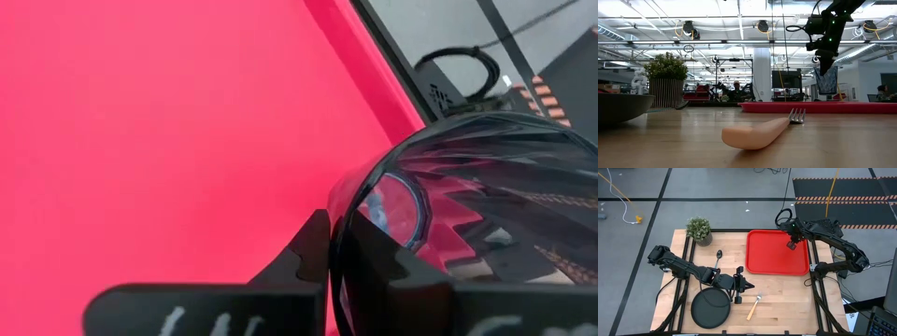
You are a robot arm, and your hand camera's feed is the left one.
<question>Camera distance of the cup located at (468,215), in millimetres? Roughly is fine.</question>
<answer>144 millimetres</answer>
<question>Tell me how far into the scene pixel (562,223) sits, measured from the camera. (in millimetres) Roughly is fine.</question>
<answer>125 millimetres</answer>
<question>Guess how far pixel (120,130) is from the lens. (in millimetres) Roughly is fine.</question>
<answer>202 millimetres</answer>
<question>Can you tell how far pixel (42,191) is from the camera, in millimetres? Roughly is fine.</question>
<answer>191 millimetres</answer>
<question>How far would I have to move to get from pixel (220,116) to the cup located at (468,215) in a straight line, in millimetres? Roughly is fine.</question>
<answer>167 millimetres</answer>
<question>the depth at pixel (83,190), in millimetres? Roughly is fine.</question>
<answer>197 millimetres</answer>
<question>dist pixel (42,191) to pixel (120,130), in millimetres? Roughly is fine.</question>
<answer>60 millimetres</answer>
<question>the depth at pixel (69,64), in millimetres? Roughly is fine.</question>
<answer>194 millimetres</answer>
